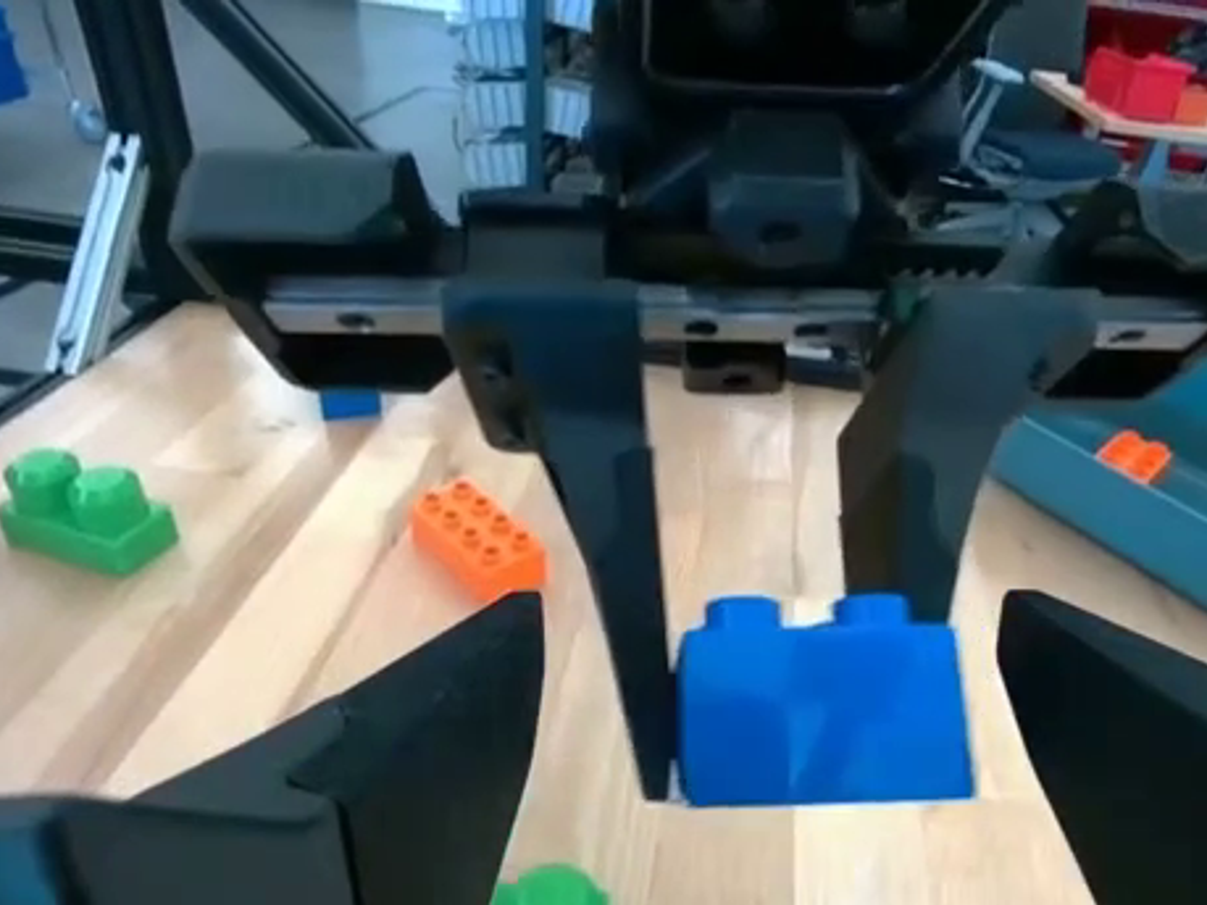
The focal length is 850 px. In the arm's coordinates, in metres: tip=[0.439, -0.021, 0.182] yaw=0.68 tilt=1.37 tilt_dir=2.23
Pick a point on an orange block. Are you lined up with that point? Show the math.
Orange block: pixel (466, 535)
Going straight down, the gripper lands at: (769, 637)
Error right in the image ≈ -0.095 m
Error up in the image ≈ 0.222 m
Image right, in the arm's axes = (cos(yaw), sin(yaw)) = (cos(0.68), sin(0.68)) = (0.778, 0.629)
Image up, in the arm's axes = (-sin(yaw), cos(yaw)) = (-0.629, 0.778)
Move = error right · image right + error up · image up = -0.095 · (0.778, 0.629) + 0.222 · (-0.629, 0.778) = (-0.214, 0.113) m
New position = tip + move = (0.439, -0.021) + (-0.214, 0.113) = (0.225, 0.092) m
Length of the move = √((-0.214)² + 0.113²) = 0.242 m
Lined up (within 0.02 m)? 0.242 ≥ 0.02, so no
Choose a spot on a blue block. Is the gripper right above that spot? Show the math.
Blue block: pixel (824, 711)
Going straight down, the gripper lands at: (769, 637)
Error right in the image ≈ 0.008 m
Error up in the image ≈ -0.008 m
Image right, in the arm's axes = (cos(yaw), sin(yaw)) = (cos(0.68), sin(0.68)) = (0.778, 0.629)
Image up, in the arm's axes = (-sin(yaw), cos(yaw)) = (-0.629, 0.778)
Move = error right · image right + error up · image up = 0.008 · (0.778, 0.629) + (-0.008) · (-0.629, 0.778) = (0.011, -0.001) m
New position = tip + move = (0.439, -0.021) + (0.011, -0.001) = (0.450, -0.022) m
Length of the move = √(0.011² + (-0.001)²) = 0.011 m
Lined up (within 0.02 m)? 0.011 < 0.02, so yes
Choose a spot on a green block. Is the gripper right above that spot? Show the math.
Green block: pixel (82, 516)
Going straight down, the gripper lands at: (769, 637)
Error right in the image ≈ -0.249 m
Error up in the image ≈ 0.205 m
Image right, in the arm's axes = (cos(yaw), sin(yaw)) = (cos(0.68), sin(0.68)) = (0.778, 0.629)
Image up, in the arm's axes = (-sin(yaw), cos(yaw)) = (-0.629, 0.778)
Move = error right · image right + error up · image up = -0.249 · (0.778, 0.629) + 0.205 · (-0.629, 0.778) = (-0.323, 0.003) m
New position = tip + move = (0.439, -0.021) + (-0.323, 0.003) = (0.116, -0.018) m
Length of the move = √((-0.323)² + 0.003²) = 0.323 m
Lined up (within 0.02 m)? 0.323 ≥ 0.02, so no
